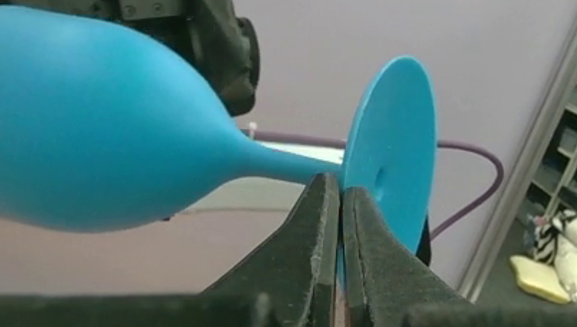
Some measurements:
depth of the surface at [472, 20]
I need it in cm. Reply in plain English.
About 85.2 centimetres.
The surface at [33, 142] vs the surface at [303, 257], which is nearer the lens? Reply in plain English.
Going with the surface at [303, 257].
How much distance lies between the surface at [327, 195] and the surface at [472, 20], point to point in cm? Reply in plain English.
Looks like 79.7 centimetres.
What's the camera depth reading for the surface at [356, 7] in cm? Reply in plain English.
Somewhere near 82.6 centimetres.
What distance is the surface at [327, 195] from the camera at in cm? Reply in plain English.
12.6 centimetres, roughly.
